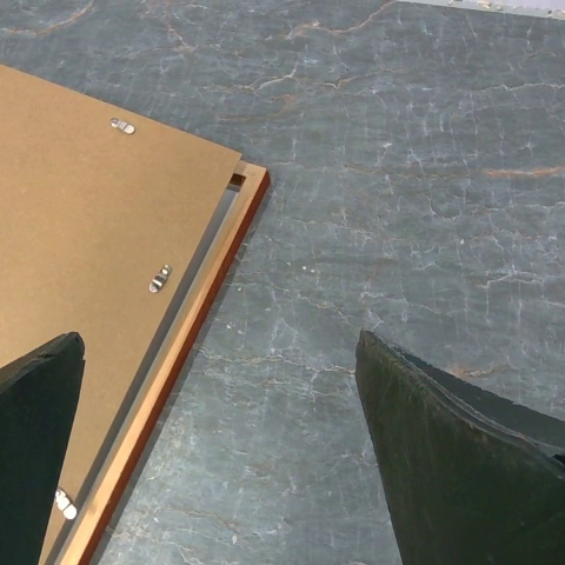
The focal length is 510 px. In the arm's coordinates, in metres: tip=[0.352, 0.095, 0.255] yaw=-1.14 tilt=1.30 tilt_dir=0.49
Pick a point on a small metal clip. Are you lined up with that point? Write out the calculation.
Small metal clip: at (159, 279)
Going straight down, the gripper lands at: (298, 439)
Offset right in the image ~ -0.091 m
Offset up in the image ~ 0.112 m
Image right, in the arm's axes = (cos(yaw), sin(yaw)) = (cos(-1.14), sin(-1.14)) = (0.418, -0.909)
Image up, in the arm's axes = (-sin(yaw), cos(yaw)) = (0.909, 0.418)
Move = offset right * image right + offset up * image up = -0.091 * (0.418, -0.909) + 0.112 * (0.909, 0.418) = (0.064, 0.130) m
Target = tip + move = (0.352, 0.095) + (0.064, 0.130) = (0.416, 0.225) m
Length of the move = sqrt(0.064**2 + 0.130**2) = 0.145 m
Lined up (within 0.02 m)? 0.145 >= 0.02, so no
